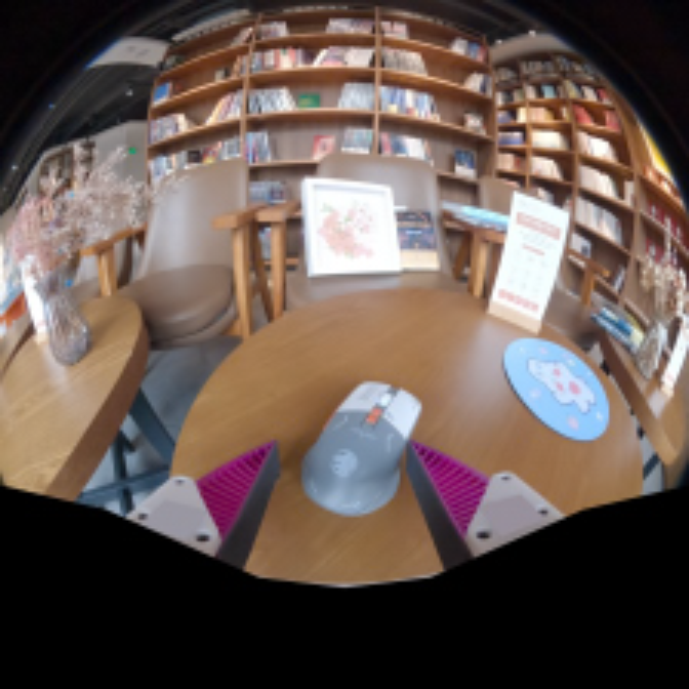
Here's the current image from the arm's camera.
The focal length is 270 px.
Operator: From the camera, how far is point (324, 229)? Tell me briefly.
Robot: Around 27.7 in.
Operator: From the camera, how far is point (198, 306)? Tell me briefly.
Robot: Around 23.5 in.
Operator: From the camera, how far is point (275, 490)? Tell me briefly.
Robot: Around 6.9 in.
